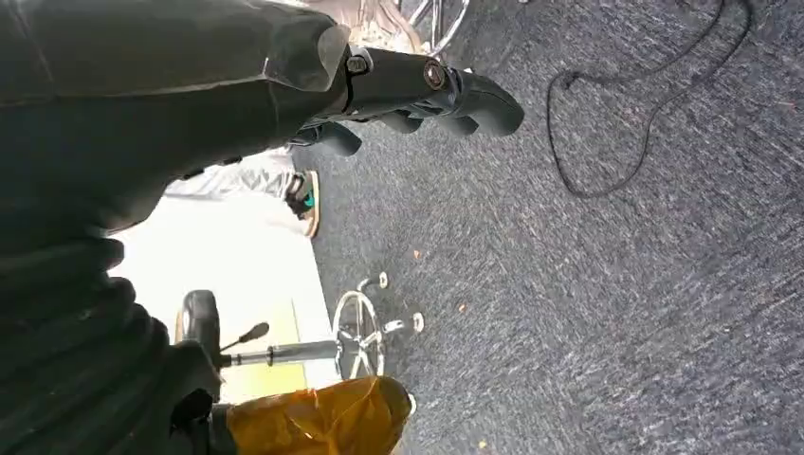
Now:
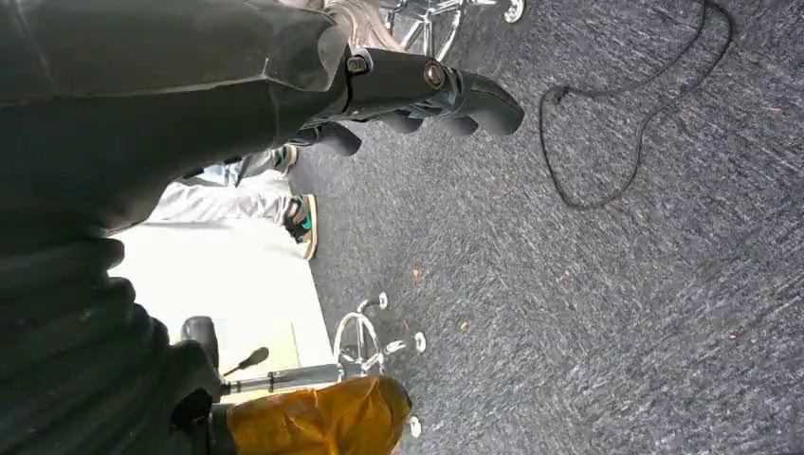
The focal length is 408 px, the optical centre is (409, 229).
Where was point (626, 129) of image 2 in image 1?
[634, 118]
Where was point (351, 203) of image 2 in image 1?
[353, 181]
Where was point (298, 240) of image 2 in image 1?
[300, 217]
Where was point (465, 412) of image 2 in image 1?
[460, 392]
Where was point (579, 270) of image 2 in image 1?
[579, 258]
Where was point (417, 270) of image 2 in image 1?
[418, 251]
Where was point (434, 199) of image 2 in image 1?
[437, 181]
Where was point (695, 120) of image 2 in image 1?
[705, 112]
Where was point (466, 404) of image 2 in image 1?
[461, 384]
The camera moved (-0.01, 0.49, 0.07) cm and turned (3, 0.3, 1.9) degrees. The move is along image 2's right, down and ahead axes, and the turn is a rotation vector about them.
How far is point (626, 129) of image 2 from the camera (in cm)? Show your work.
Match in image 1: (634, 118)
Lens distortion: small
Corrected for the turn = (634, 118) rotated by (-3, -0.3, -1.9) degrees = (625, 134)
Shift in y = 134 - 129 = 5 px, too small to triangulate
Estimated depth ≈ 51.0 cm
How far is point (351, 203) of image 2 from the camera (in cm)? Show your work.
Match in image 1: (353, 181)
Lens distortion: small
Corrected for the turn = (353, 181) rotated by (-3, -0.3, -1.9) degrees = (350, 204)
Shift in x = 350 - 351 = -1 px, too small to triangulate
Estimated depth ≈ 118.0 cm
